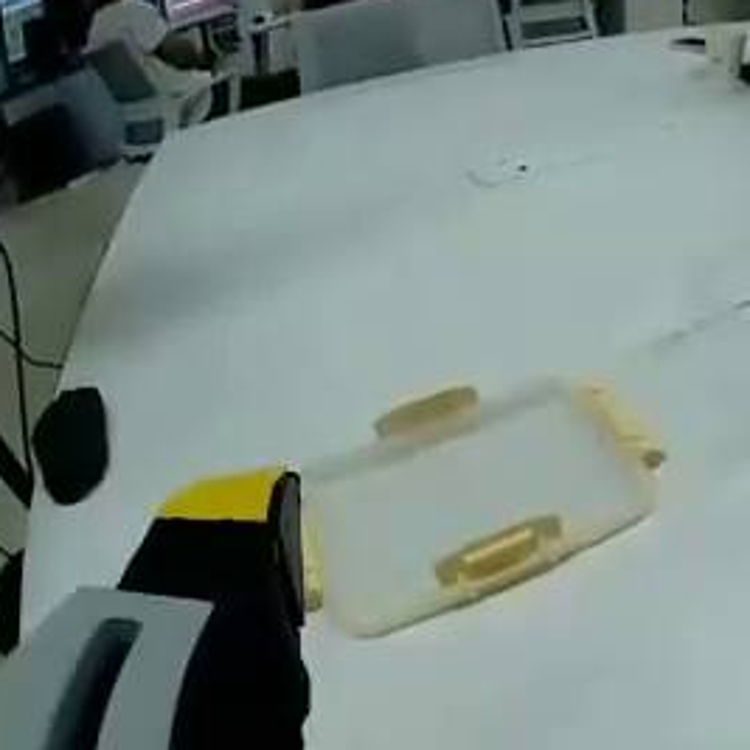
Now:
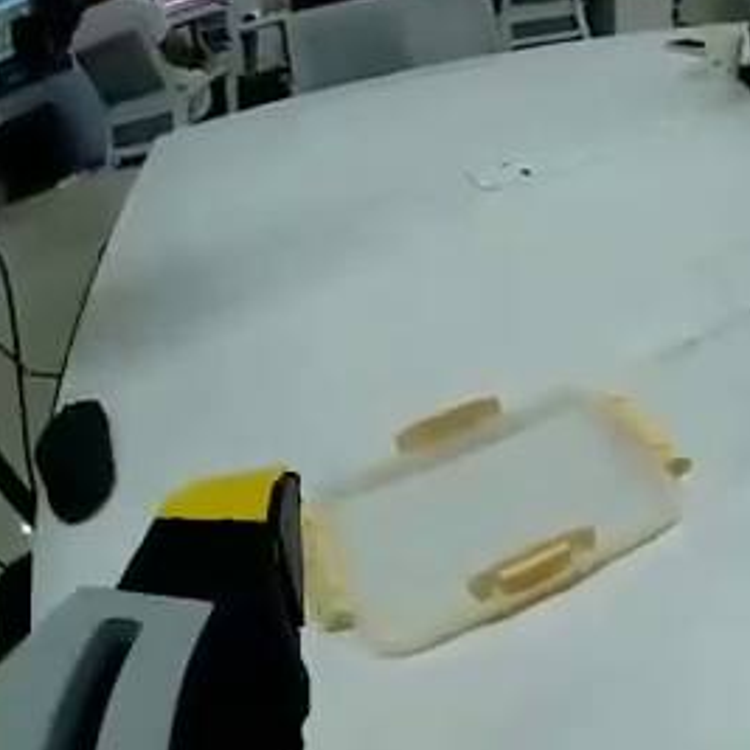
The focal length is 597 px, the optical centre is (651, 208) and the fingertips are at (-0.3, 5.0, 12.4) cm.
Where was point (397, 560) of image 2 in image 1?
[374, 545]
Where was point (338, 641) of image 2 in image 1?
[318, 627]
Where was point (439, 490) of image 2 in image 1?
[418, 477]
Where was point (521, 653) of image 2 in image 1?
[498, 637]
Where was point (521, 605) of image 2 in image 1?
[490, 590]
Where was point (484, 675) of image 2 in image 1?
[463, 659]
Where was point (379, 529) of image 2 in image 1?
[358, 515]
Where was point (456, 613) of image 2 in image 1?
[429, 597]
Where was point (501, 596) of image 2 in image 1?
[466, 581]
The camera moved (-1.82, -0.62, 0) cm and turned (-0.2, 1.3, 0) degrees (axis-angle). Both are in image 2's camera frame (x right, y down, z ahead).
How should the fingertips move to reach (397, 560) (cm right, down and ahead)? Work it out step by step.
Match in image 1: (374, 545)
Lens distortion: too large to triangulate
Depth ≈ 23.1 cm
Right of the camera ≈ -12.2 cm
Down from the camera ≈ 16.9 cm
Offset = (right, down, depth) − fingertips = (-12.2, 16.9, 23.1) − (-0.3, 5.0, 12.4) = (-11.9, 11.9, 10.7) cm
If I closed now, would that point be between the fingertips? no
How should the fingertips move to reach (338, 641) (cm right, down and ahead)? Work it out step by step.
Match in image 1: (318, 627)
Lens distortion: too large to triangulate
Depth ≈ 18.5 cm
Right of the camera ≈ -14.0 cm
Down from the camera ≈ 19.4 cm
Offset = (right, down, depth) − fingertips = (-14.0, 19.4, 18.5) − (-0.3, 5.0, 12.4) = (-13.7, 14.4, 6.1) cm
If I closed now, would that point be between the fingertips? no
